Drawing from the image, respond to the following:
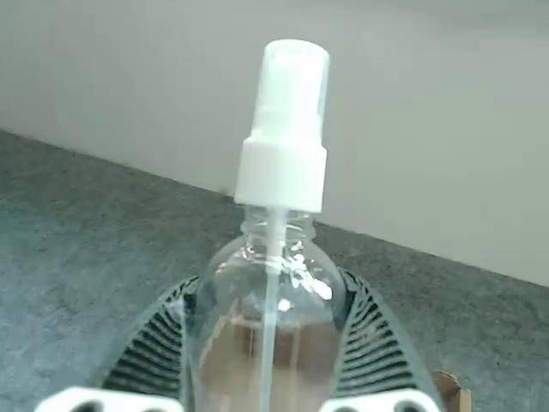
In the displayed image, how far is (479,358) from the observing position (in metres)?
0.288

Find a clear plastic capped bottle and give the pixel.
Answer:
(269, 282)

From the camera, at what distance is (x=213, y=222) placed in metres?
0.399

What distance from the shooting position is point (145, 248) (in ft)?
1.184

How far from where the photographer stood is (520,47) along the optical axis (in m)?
0.269

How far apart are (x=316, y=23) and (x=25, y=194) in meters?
0.349

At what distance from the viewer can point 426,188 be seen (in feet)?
1.149

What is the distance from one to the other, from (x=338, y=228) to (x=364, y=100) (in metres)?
0.137

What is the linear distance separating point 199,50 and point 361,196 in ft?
0.680

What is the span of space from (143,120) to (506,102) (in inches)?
13.96

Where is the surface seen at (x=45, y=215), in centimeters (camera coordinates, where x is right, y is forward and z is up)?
(-23.9, 39.0, -0.9)

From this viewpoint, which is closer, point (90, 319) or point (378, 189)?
point (90, 319)

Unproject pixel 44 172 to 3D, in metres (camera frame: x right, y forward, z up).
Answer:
(-0.282, 0.456, 0.040)

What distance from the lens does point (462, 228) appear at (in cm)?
35.6

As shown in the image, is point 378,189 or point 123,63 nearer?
point 378,189

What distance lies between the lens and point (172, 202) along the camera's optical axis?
424 mm

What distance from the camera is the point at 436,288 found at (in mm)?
342

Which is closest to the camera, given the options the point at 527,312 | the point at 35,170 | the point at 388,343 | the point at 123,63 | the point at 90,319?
the point at 388,343
